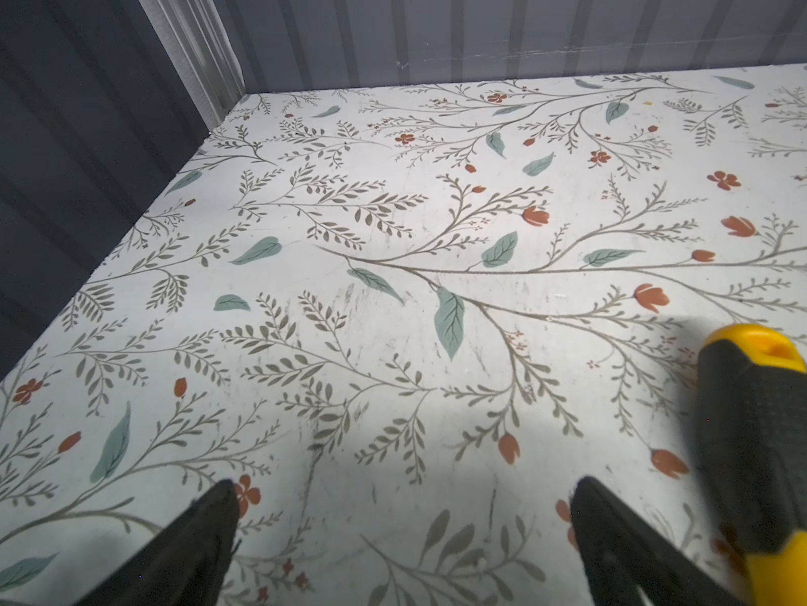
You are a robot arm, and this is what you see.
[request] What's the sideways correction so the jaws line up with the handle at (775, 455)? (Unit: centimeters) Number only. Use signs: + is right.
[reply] 11.0
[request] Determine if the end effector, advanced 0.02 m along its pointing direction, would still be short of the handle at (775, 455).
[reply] No
